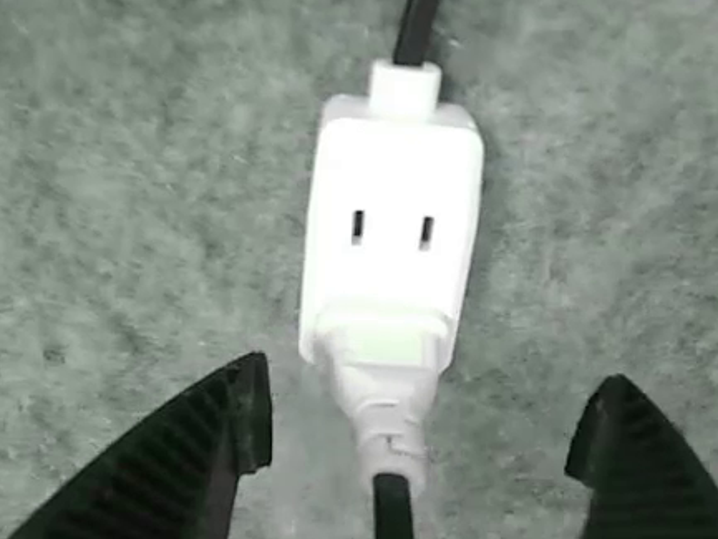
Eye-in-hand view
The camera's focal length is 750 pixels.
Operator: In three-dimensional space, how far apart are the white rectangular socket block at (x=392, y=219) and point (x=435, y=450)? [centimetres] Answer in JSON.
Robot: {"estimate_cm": 7.0}
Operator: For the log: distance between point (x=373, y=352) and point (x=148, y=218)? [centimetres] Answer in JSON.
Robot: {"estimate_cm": 6.1}
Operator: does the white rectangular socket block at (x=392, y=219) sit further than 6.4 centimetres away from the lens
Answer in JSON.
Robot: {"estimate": true}
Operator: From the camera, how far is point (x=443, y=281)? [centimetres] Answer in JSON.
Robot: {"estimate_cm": 13.8}
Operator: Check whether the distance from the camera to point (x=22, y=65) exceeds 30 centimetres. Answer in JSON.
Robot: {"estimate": false}
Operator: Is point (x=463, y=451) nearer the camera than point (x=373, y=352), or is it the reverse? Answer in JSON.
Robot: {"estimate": "point (x=373, y=352)"}
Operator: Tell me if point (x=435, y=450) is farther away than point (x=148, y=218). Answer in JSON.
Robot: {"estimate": true}
